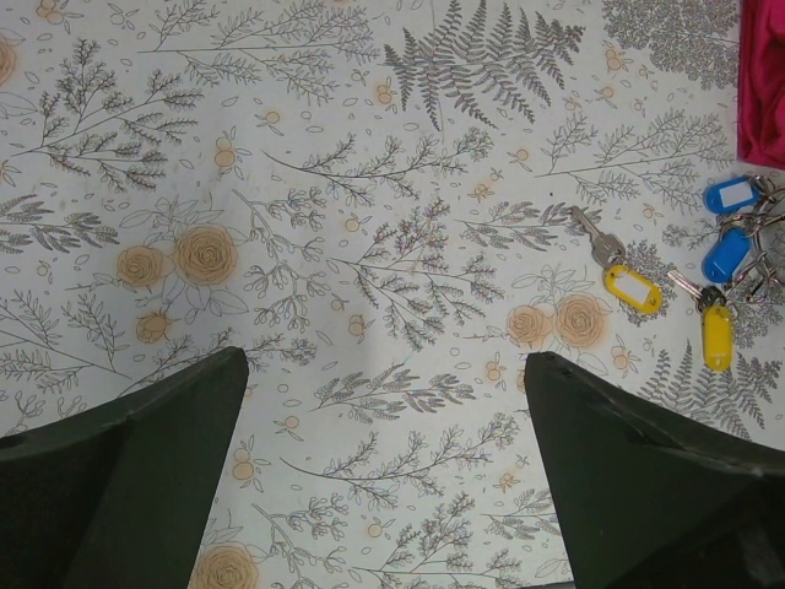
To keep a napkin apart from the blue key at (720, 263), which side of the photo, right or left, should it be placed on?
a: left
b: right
a
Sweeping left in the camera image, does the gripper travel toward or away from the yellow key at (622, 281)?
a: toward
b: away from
b
